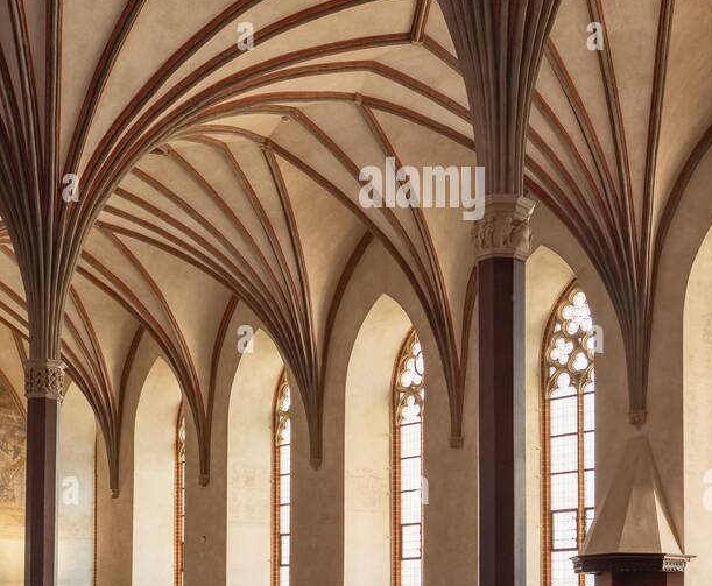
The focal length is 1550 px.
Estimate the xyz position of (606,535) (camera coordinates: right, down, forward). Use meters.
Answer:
(4.44, 4.29, 27.47)

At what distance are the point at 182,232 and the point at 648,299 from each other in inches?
461

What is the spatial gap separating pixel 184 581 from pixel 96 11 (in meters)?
22.6

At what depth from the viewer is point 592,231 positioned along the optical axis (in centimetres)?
2804

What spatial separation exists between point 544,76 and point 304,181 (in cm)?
963

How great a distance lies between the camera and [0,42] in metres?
22.7

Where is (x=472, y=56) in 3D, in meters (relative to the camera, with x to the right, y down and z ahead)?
(1.21, -2.45, 15.94)

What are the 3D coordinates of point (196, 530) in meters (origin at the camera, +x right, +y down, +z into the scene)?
(-4.27, 6.36, 42.00)

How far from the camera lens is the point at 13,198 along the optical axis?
24.0m

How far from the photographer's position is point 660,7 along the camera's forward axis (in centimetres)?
2476

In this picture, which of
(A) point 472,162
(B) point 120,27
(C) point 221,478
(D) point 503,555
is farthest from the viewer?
(C) point 221,478

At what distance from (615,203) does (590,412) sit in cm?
539

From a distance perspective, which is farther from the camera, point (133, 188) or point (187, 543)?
point (187, 543)

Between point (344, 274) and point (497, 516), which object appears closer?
point (497, 516)

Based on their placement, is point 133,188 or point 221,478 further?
point 221,478

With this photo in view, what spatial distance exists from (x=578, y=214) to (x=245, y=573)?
16.8m

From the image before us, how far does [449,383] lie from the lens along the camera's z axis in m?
33.4

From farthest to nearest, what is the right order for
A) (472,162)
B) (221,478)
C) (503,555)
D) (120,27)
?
(221,478), (472,162), (120,27), (503,555)

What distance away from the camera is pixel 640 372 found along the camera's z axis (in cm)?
2844

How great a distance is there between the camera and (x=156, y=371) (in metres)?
44.1

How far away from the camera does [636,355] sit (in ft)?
93.2

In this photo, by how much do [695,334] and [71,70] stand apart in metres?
12.1

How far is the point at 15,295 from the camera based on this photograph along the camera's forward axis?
41.6 metres
